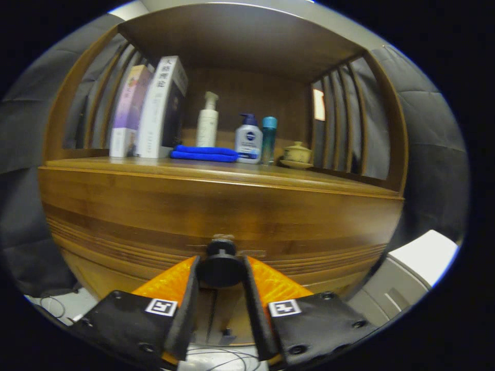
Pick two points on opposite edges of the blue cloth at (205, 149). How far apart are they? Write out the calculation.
Actual span ≈ 12.1 cm
Opposite edges: (175, 147), (236, 152)
Span in the image = √((236 − 175)² + (152 − 147)²) = 61 px
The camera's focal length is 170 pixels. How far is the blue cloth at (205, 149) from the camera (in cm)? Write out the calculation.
Distance = focal length × actual span / span in the image = 170 × 12.1 / 61 = 33.7 cm
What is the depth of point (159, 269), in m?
0.151
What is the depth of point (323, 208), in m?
0.146
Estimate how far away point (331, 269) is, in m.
0.162
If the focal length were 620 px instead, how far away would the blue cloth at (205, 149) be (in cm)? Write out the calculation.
Distance = focal length × actual span / span in the image = 620 × 12.1 / 61 = 123.0 cm
